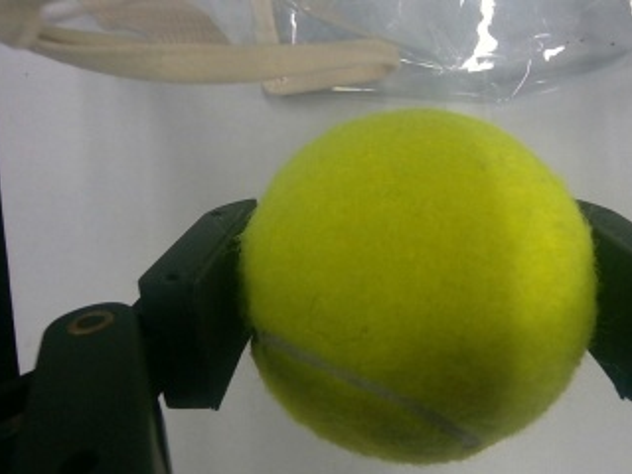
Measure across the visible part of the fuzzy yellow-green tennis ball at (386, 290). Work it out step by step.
Physical size ≈ 6.6 cm
Edge pixels: (249, 310), (593, 262)
Apparent size = √((593 - 249)² + (310 - 262)²) = 347 px
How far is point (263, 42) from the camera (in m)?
0.215
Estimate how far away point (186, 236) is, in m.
0.089
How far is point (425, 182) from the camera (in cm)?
7.7
